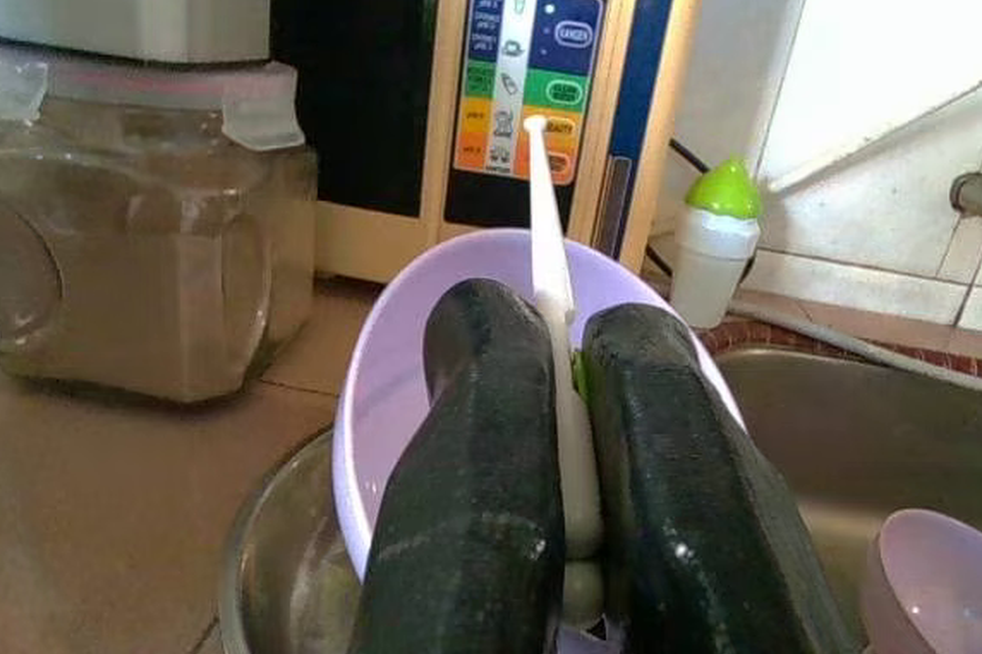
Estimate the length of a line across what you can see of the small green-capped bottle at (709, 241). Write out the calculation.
True size ≈ 5.1 cm
Edge pixels: (677, 233), (754, 253)
Size in the image = √((754 − 677)² + (253 − 233)²) = 80 px
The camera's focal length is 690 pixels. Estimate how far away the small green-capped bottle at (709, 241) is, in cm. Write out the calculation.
Depth = focal length × true size ÷ size in the image = 690 × 5.1 ÷ 80 = 44.0 cm
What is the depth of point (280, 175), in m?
0.295
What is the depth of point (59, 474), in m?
0.259
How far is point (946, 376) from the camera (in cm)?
47.4
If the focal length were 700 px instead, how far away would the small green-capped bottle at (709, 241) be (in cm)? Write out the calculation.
Depth = focal length × true size ÷ size in the image = 700 × 5.1 ÷ 80 = 44.6 cm
